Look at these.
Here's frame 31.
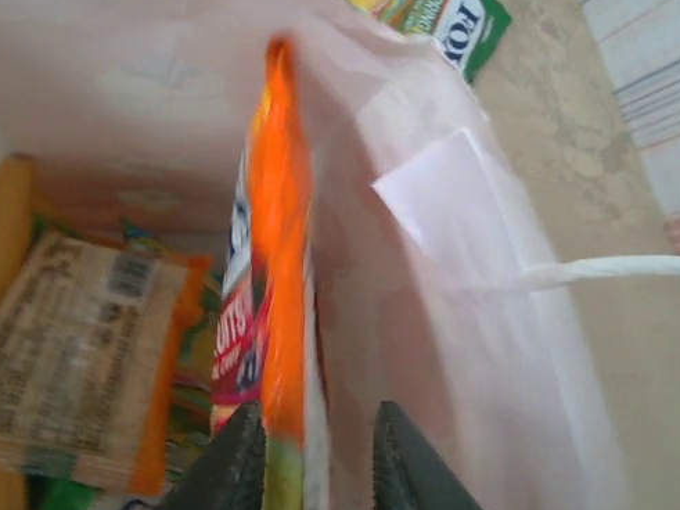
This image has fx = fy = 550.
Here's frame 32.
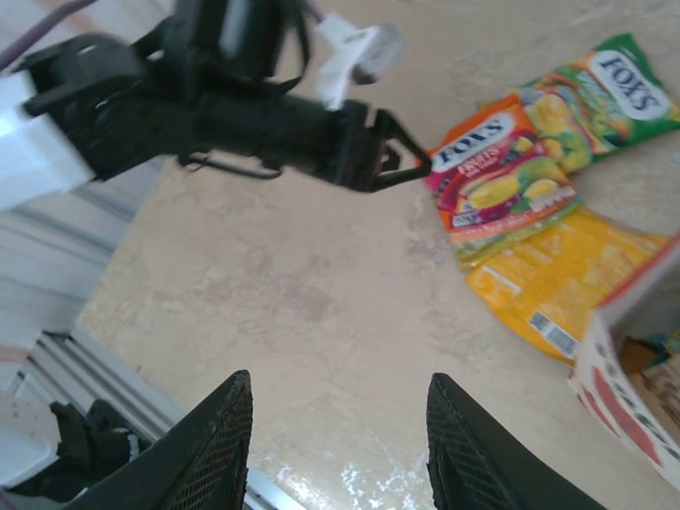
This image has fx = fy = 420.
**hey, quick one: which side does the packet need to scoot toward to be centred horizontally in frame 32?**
Left.

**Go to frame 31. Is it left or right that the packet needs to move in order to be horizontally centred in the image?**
Right.

